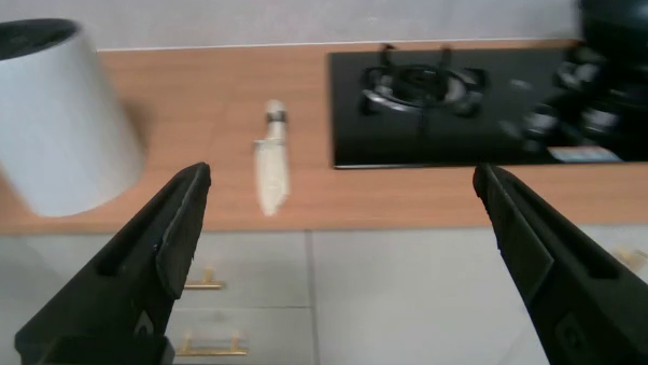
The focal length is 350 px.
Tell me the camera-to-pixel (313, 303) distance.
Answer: 591mm.
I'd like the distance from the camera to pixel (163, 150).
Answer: 537mm.
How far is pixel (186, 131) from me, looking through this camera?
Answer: 572mm.
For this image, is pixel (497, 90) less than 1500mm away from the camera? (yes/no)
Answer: Yes.
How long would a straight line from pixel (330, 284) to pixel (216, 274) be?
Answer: 172mm.
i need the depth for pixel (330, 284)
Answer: 543mm.
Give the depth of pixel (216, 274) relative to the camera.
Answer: 509mm.
